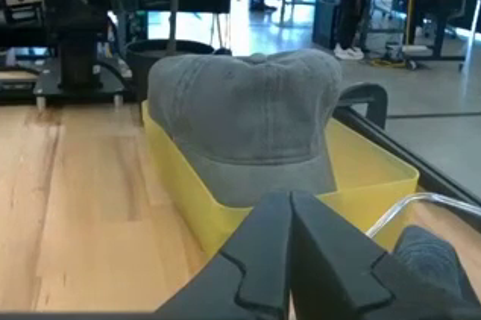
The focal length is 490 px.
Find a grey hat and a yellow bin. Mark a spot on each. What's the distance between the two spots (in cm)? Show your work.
Grey hat: at (240, 108), depth ≈ 42.2 cm
Yellow bin: at (372, 164), depth ≈ 51.3 cm
Gap in the image plane ≈ 14.7 cm
Depth gap = 51.3 - 42.2 = 9.1 cm
Straight-line distance = √(gap in the image plane² + depth gap²) = √(14.7² + 9.1²) = 17.3 cm
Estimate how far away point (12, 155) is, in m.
0.541
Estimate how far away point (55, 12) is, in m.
0.652
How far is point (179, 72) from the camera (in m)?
0.437
